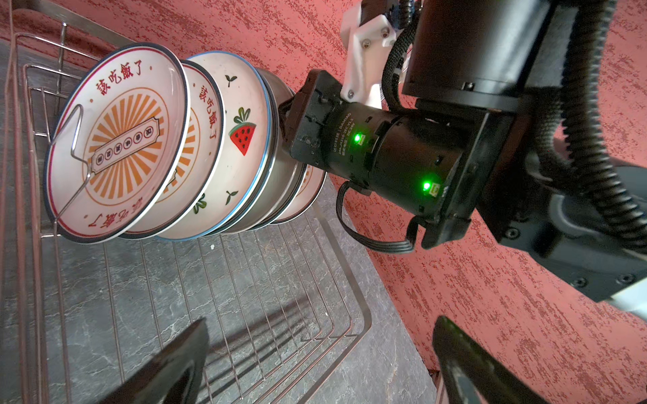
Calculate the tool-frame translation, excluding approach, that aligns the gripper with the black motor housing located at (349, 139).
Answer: 21 mm to the right; 50 mm up
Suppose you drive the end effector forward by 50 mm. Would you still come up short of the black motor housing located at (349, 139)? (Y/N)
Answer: Y
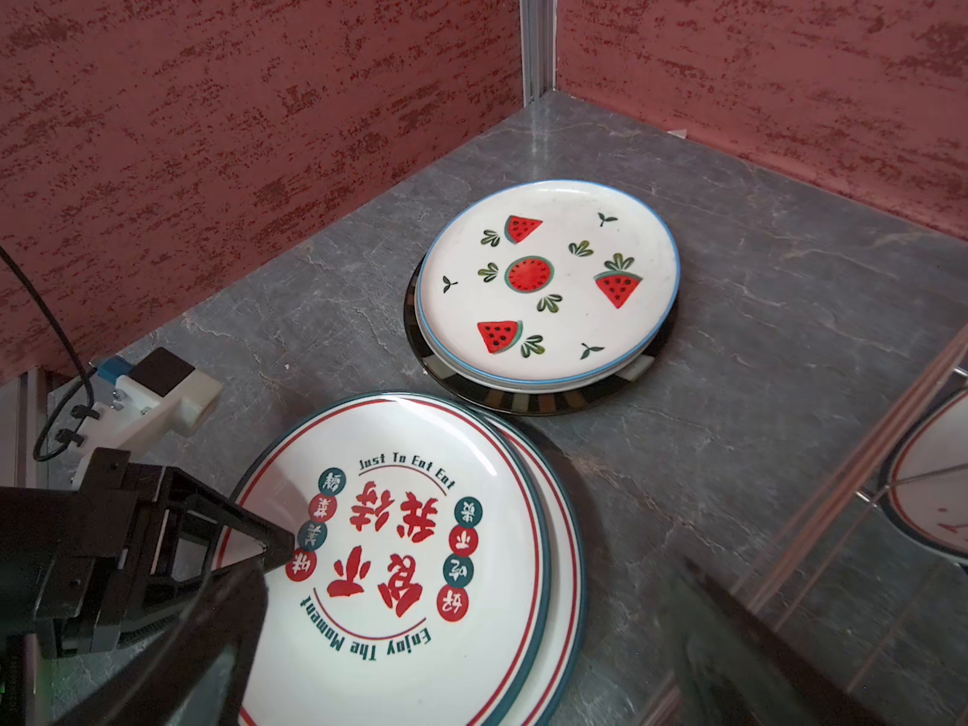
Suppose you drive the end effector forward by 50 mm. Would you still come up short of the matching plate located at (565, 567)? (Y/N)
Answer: Y
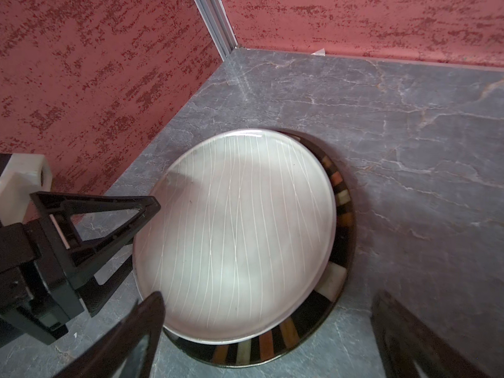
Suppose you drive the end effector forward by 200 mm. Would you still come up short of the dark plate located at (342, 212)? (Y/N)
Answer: N
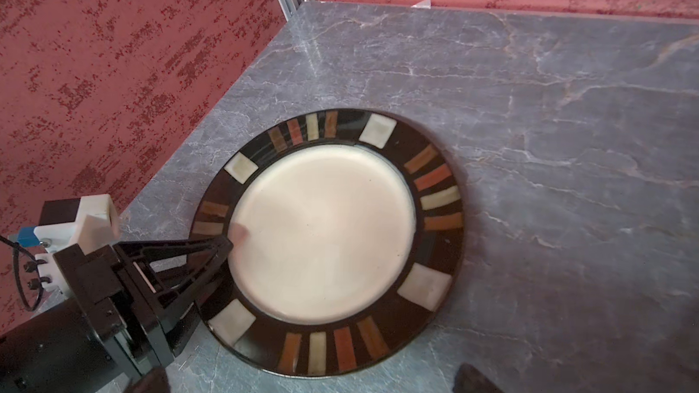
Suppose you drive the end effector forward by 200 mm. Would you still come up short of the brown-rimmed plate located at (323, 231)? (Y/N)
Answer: N
